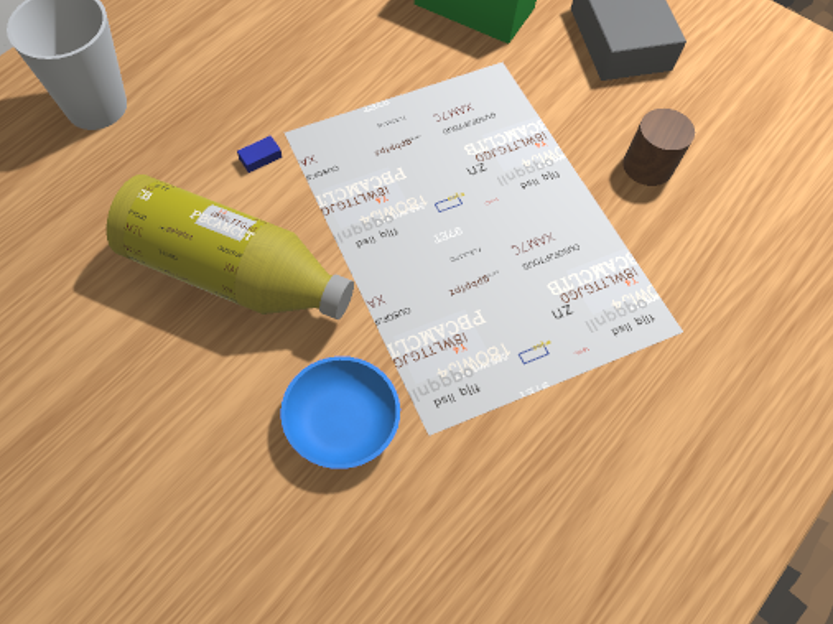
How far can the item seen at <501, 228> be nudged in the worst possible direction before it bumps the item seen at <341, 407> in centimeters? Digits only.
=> 2
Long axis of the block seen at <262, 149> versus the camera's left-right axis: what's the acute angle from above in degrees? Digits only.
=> 33
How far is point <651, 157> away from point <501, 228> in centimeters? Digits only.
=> 13
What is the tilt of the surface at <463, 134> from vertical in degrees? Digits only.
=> 90
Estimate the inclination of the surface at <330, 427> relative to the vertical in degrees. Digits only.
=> 90
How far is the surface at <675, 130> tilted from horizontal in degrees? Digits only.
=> 0
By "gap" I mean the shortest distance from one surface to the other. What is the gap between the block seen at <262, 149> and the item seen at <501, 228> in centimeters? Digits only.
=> 1
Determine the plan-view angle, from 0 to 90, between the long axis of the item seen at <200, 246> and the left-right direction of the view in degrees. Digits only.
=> 23
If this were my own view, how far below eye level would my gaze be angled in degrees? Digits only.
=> 61
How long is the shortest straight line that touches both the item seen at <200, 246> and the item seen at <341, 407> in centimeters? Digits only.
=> 3
